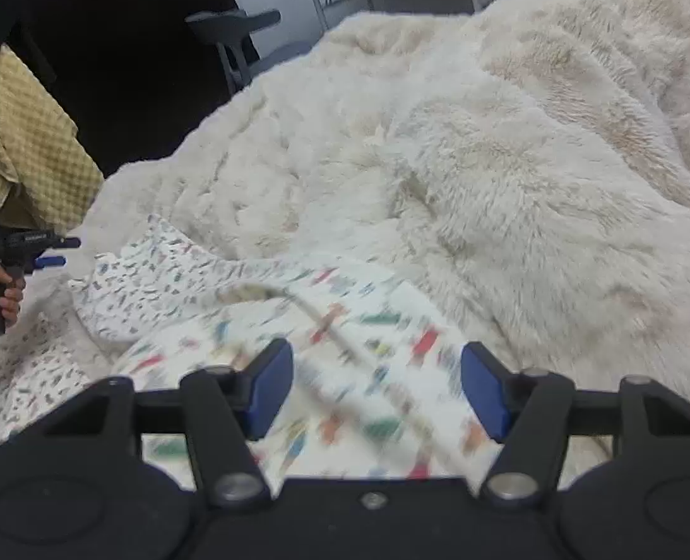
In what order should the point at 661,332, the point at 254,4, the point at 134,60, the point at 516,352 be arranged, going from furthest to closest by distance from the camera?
the point at 254,4 → the point at 134,60 → the point at 516,352 → the point at 661,332

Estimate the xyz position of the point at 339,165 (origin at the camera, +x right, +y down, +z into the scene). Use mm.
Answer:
(-9, -157, 632)

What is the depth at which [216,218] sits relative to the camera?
675mm

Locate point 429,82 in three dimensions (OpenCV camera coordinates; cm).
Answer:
(8.2, -19.3, 42.6)

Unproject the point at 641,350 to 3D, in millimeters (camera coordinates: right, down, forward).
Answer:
(159, 41, 215)

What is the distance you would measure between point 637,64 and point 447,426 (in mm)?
376

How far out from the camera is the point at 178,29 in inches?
69.52

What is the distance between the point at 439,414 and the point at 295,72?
109.9 centimetres

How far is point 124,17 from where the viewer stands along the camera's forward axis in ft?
5.13

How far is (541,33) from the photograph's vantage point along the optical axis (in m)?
0.37

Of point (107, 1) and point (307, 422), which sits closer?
point (307, 422)

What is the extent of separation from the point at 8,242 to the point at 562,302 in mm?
689

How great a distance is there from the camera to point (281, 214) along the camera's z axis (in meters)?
0.60

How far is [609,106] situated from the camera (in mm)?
318

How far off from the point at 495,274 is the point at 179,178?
2.288 ft

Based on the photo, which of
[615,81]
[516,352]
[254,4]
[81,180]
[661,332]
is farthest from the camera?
[254,4]

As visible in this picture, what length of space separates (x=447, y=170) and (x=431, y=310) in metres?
0.13

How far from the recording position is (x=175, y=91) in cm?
179.7

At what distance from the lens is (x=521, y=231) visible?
0.28 metres

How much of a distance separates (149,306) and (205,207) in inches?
7.35

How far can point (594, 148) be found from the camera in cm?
28.9

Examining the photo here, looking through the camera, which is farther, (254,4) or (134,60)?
(254,4)

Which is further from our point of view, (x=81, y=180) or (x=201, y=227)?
(x=81, y=180)
